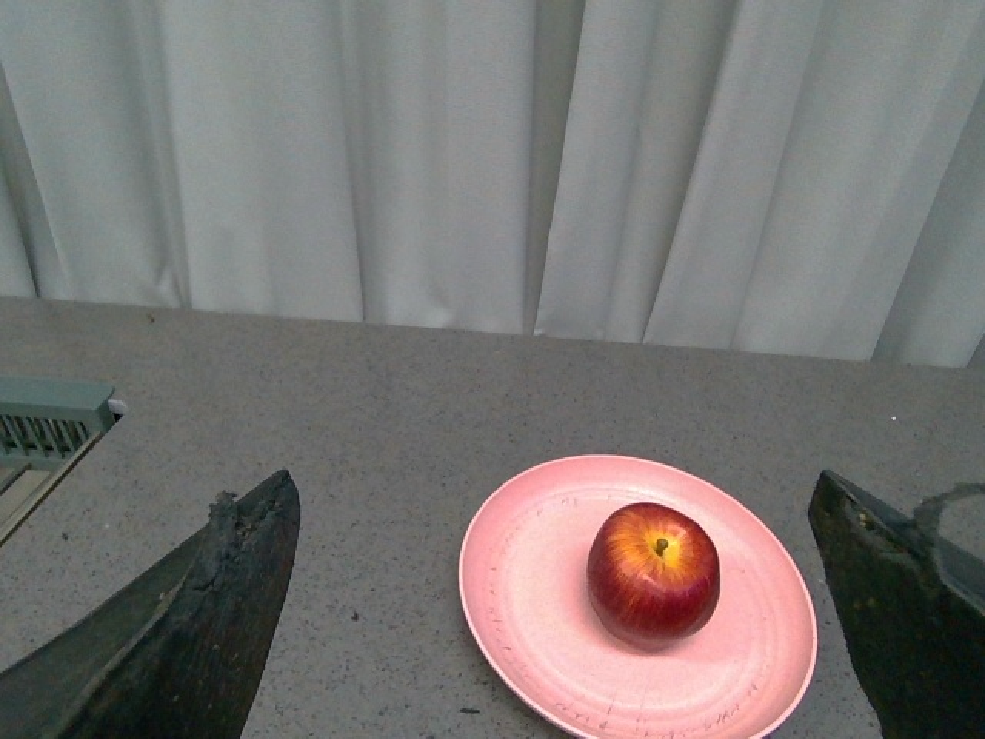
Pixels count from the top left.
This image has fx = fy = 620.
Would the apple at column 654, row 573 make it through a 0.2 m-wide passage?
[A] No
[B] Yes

[B] Yes

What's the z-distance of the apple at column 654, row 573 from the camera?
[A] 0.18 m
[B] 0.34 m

[B] 0.34 m

